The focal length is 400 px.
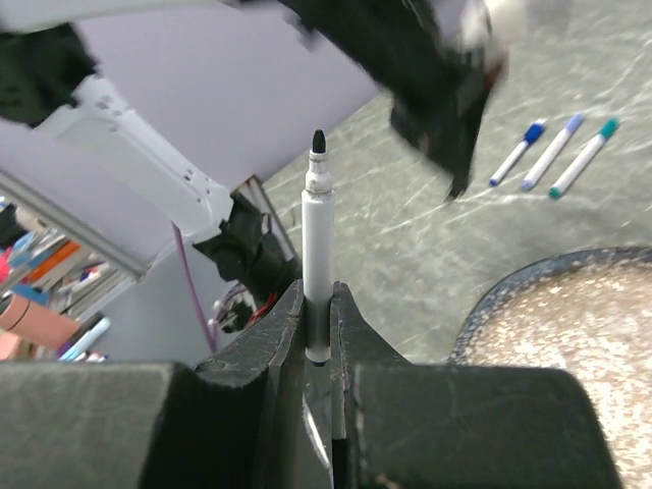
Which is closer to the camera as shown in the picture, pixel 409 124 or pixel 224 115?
pixel 409 124

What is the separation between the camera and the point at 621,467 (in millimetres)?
282

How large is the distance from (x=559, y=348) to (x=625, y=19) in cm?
50.7

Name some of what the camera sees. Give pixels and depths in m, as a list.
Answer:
- white-barrelled pen (318,224): 0.111 m

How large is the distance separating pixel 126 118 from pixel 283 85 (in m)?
0.387

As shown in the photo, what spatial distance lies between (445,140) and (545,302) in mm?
181

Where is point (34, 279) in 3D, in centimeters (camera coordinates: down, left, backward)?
(9.2, 73.4, -97.1)

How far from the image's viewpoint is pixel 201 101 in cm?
69.2

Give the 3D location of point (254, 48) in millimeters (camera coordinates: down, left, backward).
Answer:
(-329, 134, -675)

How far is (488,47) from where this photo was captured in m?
0.297

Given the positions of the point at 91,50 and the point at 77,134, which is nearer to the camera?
the point at 77,134

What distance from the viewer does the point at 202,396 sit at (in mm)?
38

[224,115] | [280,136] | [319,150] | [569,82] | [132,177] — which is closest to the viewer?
[319,150]

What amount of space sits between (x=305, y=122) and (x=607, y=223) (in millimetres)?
549

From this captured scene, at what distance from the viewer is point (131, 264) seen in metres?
0.783

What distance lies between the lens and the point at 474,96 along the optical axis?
0.322 meters

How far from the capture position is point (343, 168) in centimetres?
68.1

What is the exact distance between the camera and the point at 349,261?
0.548 meters
